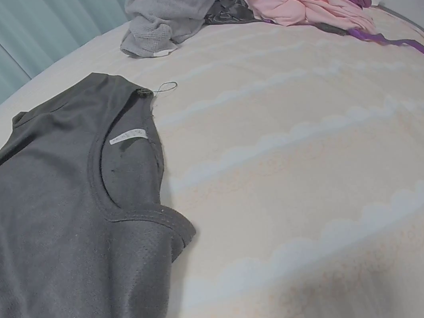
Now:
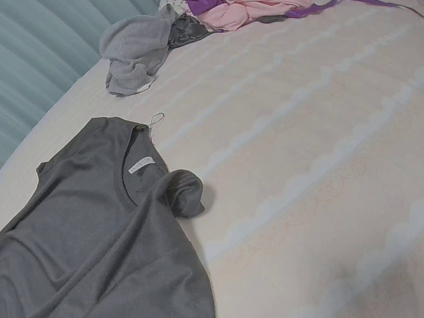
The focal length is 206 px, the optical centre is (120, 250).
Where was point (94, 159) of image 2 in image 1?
[78, 120]
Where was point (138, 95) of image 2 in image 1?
[154, 59]
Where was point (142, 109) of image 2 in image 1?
[153, 74]
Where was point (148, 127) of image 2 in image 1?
[152, 95]
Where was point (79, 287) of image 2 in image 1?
[11, 282]
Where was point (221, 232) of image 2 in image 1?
[214, 268]
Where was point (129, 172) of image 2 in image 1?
[110, 143]
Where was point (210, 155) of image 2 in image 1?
[225, 149]
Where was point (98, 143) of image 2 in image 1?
[89, 102]
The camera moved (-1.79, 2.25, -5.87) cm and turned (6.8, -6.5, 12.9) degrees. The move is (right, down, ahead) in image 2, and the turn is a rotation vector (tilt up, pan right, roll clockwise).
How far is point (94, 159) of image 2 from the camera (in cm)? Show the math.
Same point in image 1: (78, 120)
Lens distortion: too large to triangulate
Estimated depth ≈ 32.7 cm
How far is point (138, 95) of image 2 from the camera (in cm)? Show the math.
Same point in image 1: (154, 59)
Lens distortion: too large to triangulate
Estimated depth ≈ 34.6 cm
